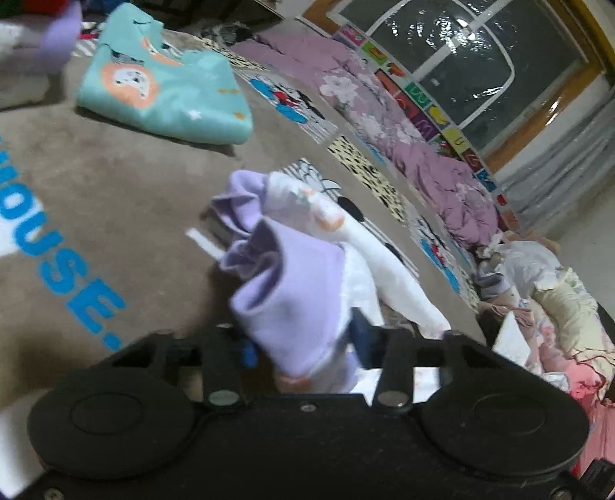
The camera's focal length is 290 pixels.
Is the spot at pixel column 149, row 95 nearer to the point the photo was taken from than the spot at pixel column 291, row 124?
Yes

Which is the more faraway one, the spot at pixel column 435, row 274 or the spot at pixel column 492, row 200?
The spot at pixel column 492, row 200

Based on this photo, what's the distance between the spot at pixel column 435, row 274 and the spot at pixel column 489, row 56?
1.535 m

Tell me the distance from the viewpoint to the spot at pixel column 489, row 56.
1.158 m

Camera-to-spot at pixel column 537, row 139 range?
1.277 m

